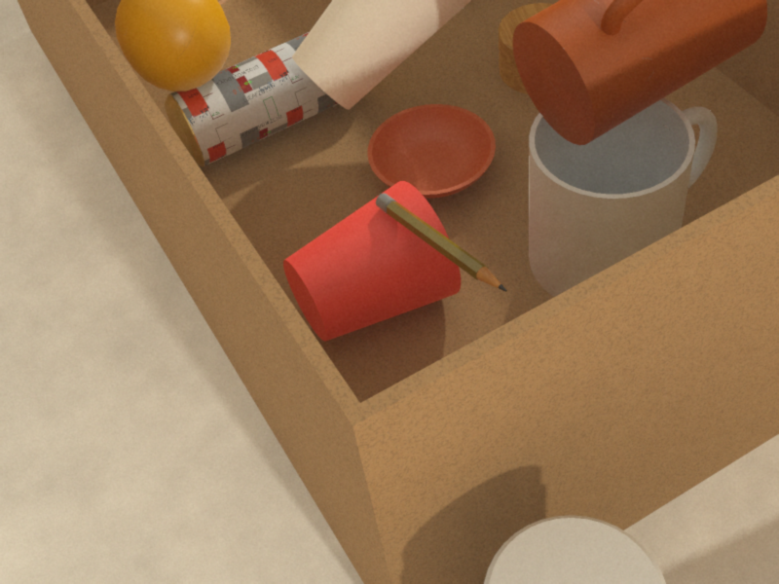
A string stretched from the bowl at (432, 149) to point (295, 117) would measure 0.097 m.
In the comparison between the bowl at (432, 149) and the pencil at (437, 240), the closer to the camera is the pencil.
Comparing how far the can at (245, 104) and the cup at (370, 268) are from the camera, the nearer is the cup.
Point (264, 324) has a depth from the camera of 0.415 m.
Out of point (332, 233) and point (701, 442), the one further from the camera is point (332, 233).
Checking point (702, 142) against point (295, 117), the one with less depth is point (702, 142).
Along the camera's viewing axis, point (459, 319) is 0.630 m out.
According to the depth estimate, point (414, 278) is 0.589 m from the camera.
